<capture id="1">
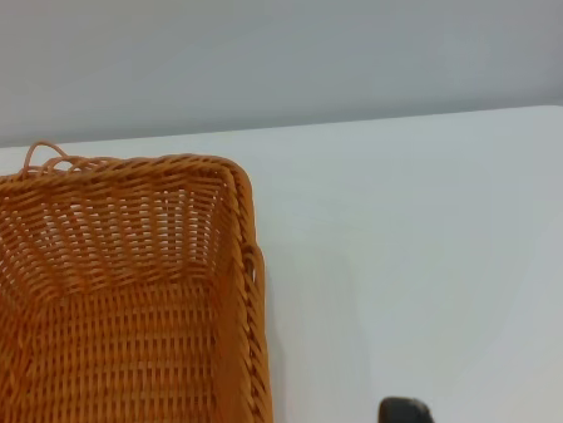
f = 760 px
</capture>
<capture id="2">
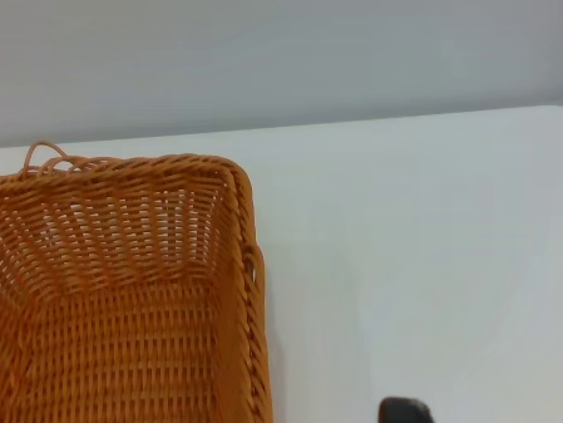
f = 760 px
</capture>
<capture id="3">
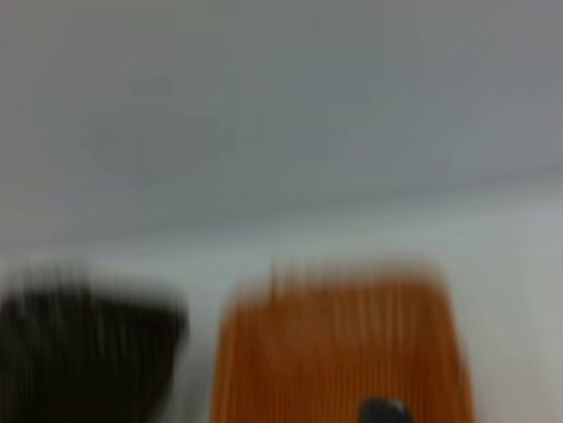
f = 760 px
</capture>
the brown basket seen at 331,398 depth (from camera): 0.64 m
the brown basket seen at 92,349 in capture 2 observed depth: 0.49 m
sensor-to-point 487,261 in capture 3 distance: 0.73 m
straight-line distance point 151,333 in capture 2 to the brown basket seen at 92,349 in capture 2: 0.04 m
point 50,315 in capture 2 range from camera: 0.51 m
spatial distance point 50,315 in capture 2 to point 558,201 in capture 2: 0.39 m
